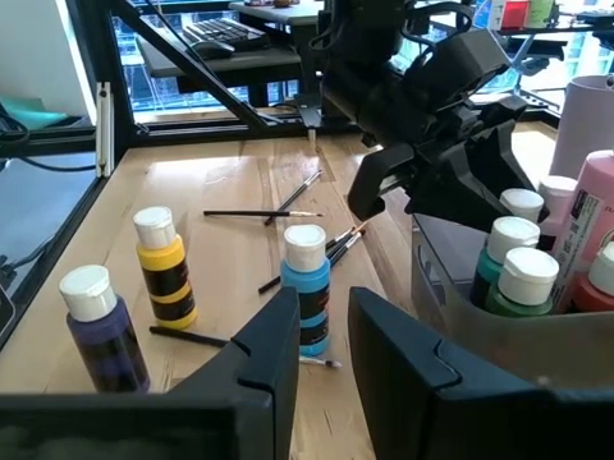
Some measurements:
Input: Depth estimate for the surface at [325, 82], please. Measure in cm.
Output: Approximately 36 centimeters.
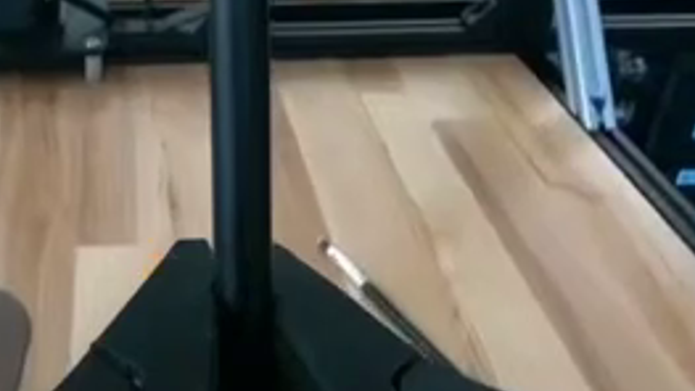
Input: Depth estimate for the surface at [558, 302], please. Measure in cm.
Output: Approximately 44 centimeters.
